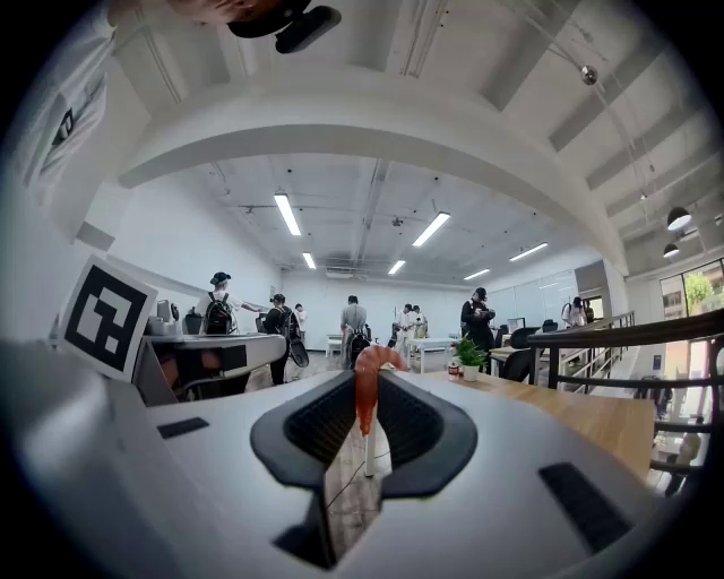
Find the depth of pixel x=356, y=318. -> Approximately 2.74 meters.
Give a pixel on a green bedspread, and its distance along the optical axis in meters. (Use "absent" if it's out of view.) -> absent
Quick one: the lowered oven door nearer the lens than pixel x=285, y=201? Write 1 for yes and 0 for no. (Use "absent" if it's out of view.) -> absent
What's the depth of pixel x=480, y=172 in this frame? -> Roughly 0.98 meters from the viewpoint.
